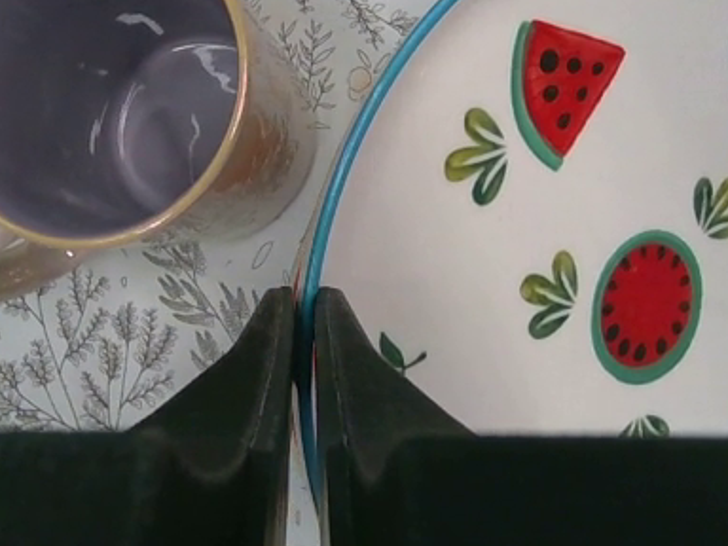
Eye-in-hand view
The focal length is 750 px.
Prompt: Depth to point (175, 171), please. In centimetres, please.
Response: 28.6 centimetres

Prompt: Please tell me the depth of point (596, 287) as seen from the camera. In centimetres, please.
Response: 18.5 centimetres

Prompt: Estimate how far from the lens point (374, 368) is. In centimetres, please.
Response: 10.2 centimetres

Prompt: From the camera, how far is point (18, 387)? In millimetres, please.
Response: 305 millimetres

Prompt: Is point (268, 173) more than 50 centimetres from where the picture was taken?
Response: no

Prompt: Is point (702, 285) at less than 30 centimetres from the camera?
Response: yes

